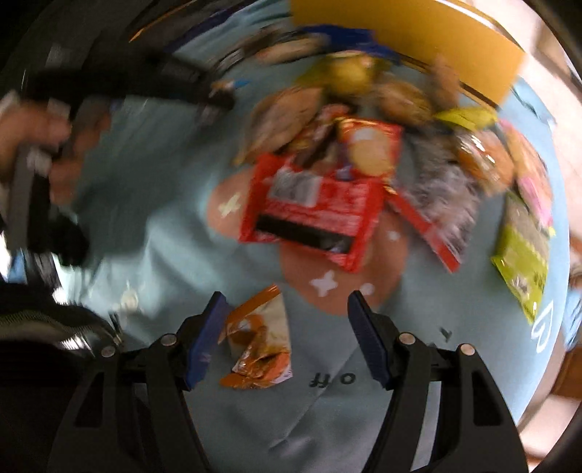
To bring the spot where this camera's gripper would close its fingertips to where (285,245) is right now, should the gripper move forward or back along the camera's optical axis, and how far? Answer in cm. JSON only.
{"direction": "forward", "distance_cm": 2.7}

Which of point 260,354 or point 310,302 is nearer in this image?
point 260,354

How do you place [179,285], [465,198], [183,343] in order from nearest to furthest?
[183,343] < [465,198] < [179,285]

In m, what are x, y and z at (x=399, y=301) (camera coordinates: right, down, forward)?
(0.073, 0.042, 0.130)

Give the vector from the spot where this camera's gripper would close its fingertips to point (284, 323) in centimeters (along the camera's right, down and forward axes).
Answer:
(-0.4, 1.6, 0.3)

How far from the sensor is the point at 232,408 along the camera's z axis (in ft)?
0.41

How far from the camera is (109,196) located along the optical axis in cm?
20.3

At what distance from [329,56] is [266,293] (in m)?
0.21

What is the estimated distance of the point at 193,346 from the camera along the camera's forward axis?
0.07m

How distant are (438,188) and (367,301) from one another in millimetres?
87

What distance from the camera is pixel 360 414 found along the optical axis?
11.2cm

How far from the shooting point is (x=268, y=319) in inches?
5.19

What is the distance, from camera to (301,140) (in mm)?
166

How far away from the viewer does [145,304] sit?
159 millimetres

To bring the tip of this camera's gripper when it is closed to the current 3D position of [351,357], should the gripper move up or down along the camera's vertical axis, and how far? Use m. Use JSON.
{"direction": "down", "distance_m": 0.041}

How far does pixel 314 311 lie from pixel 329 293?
0.59 inches

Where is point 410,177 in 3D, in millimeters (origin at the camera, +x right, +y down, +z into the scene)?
(98, -49, 157)

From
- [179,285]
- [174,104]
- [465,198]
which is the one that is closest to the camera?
[465,198]

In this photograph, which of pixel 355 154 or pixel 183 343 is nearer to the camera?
pixel 183 343

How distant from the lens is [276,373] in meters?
0.12

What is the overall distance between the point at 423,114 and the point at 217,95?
173 millimetres

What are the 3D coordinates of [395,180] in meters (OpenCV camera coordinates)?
(0.077, -0.042, 0.146)

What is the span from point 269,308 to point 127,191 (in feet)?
0.66

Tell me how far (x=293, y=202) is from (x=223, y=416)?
6.43 inches

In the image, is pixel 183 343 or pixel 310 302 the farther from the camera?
pixel 310 302

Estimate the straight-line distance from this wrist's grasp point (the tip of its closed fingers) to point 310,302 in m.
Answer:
0.02

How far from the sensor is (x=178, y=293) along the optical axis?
15.6 cm
